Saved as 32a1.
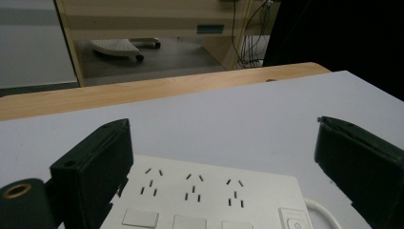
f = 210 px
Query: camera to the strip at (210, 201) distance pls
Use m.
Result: 0.21 m
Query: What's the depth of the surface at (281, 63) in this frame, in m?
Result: 1.50 m
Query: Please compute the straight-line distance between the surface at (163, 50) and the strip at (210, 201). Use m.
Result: 1.98 m
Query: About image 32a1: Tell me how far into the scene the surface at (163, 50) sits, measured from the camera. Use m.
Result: 2.01 m
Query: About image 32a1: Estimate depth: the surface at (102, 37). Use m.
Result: 1.23 m
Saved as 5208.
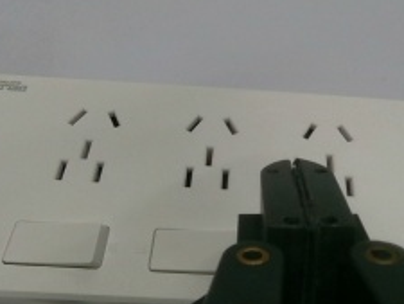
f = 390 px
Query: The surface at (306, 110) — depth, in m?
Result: 0.15 m
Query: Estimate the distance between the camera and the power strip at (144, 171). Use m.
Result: 0.14 m
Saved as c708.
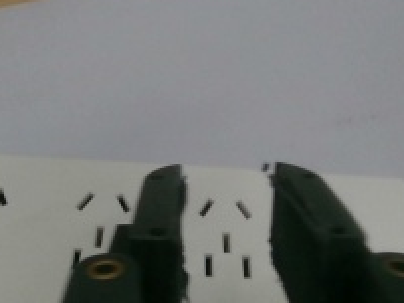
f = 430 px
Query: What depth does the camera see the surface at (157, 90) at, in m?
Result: 0.23 m
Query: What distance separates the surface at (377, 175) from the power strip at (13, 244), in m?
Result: 0.16 m
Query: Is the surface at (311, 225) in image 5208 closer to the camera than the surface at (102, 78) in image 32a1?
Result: yes
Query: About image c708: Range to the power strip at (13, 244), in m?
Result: 0.14 m
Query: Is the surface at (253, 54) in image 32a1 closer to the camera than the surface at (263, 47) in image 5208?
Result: no
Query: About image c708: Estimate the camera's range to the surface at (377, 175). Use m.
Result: 0.21 m
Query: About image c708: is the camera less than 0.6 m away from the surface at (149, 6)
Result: yes
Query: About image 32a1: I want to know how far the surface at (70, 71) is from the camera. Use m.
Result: 1.25 m
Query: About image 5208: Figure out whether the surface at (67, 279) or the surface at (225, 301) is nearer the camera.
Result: the surface at (225, 301)
